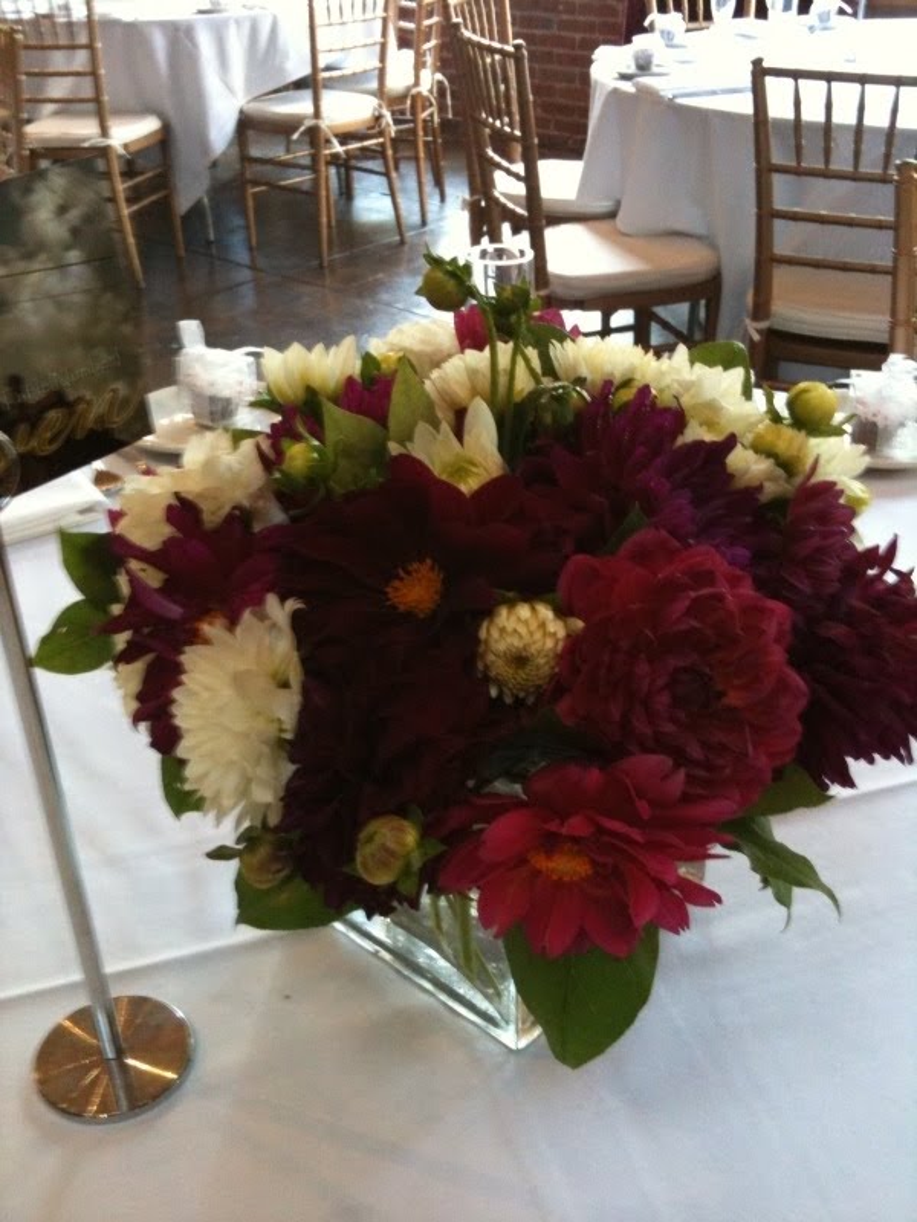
**So how far away from us is the chair seat cushion seen at (622, 260) in this picture? No need to be exact.**
4.5 metres

**Is it the case that point (844, 935) is closer to the camera than the gold chiavari chair seen at (573, 243)?**
yes

**What's the camera's distance to point (667, 481)? No need to be exact.**
1.9 metres

